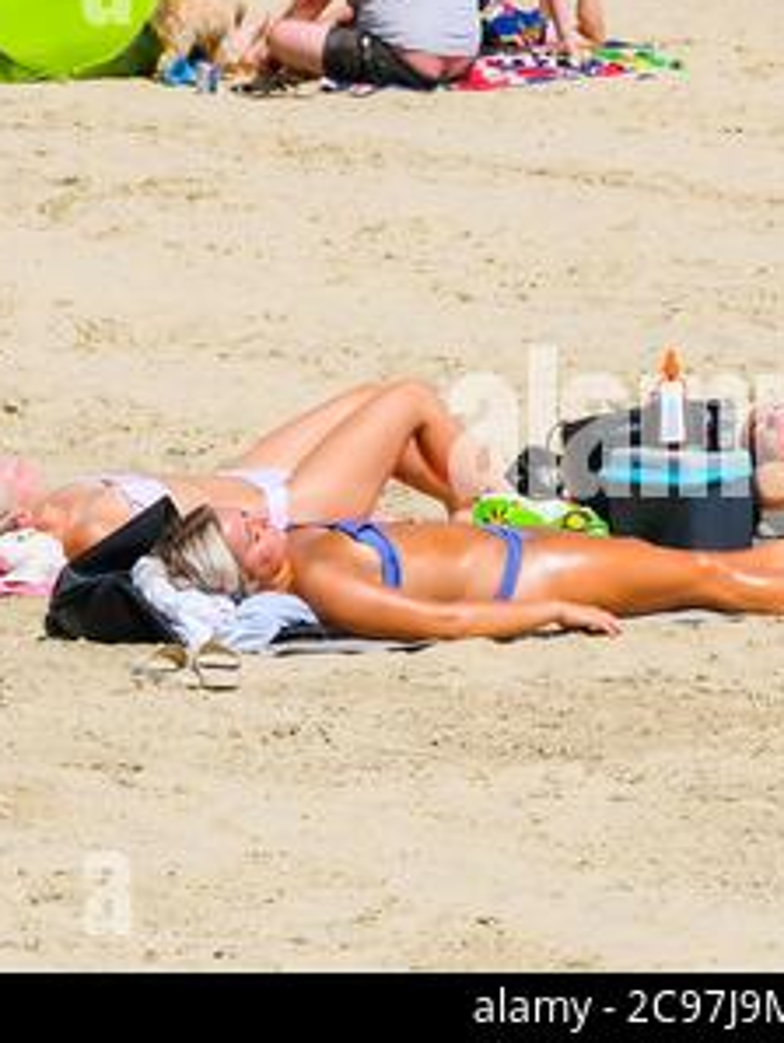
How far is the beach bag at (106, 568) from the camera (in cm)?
1792.2
